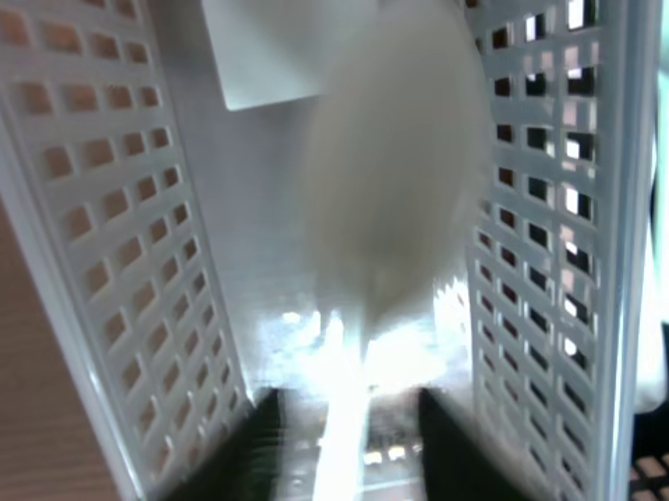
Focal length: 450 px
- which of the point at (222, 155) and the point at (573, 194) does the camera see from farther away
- The point at (222, 155).
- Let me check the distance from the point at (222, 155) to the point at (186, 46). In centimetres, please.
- 3.9 centimetres.
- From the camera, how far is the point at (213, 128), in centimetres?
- 16.9 centimetres.
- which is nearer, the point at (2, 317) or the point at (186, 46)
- The point at (186, 46).
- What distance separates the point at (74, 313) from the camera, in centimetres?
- 10.1 centimetres.
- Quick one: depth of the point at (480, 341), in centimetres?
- 19.0 centimetres.
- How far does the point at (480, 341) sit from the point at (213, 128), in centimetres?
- 13.7 centimetres.
